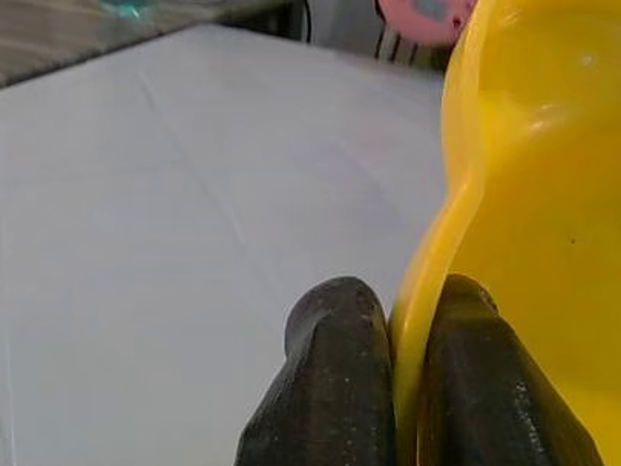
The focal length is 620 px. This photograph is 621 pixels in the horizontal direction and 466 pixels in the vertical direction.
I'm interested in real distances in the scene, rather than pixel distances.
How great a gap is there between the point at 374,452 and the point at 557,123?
3.68 inches

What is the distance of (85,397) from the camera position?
20.0 centimetres

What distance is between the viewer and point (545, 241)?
133 millimetres

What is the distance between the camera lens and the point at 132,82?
49.6 centimetres

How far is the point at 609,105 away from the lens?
128mm

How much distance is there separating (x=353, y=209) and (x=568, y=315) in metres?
0.220

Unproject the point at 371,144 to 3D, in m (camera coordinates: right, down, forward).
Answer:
(0.044, -0.063, 0.447)

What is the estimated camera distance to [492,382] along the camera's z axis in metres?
0.064

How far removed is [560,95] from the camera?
0.413ft

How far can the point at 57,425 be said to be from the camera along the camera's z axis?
18.8cm

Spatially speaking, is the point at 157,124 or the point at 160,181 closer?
the point at 160,181

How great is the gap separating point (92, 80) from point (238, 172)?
0.613 feet

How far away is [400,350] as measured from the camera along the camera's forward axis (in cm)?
7.6

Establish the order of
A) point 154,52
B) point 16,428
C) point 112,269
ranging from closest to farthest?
point 16,428 → point 112,269 → point 154,52

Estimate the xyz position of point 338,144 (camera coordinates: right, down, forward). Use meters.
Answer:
(0.019, -0.062, 0.438)

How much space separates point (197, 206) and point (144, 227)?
0.036 metres

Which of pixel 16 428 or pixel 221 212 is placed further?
pixel 221 212

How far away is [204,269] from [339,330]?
209 millimetres

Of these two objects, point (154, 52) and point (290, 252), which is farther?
point (154, 52)

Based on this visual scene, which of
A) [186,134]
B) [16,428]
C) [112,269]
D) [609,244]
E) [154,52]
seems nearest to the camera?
[609,244]

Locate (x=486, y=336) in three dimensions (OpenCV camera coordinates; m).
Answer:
(0.020, 0.012, 0.070)

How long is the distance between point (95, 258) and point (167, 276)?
0.111 feet

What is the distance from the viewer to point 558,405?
0.064 meters
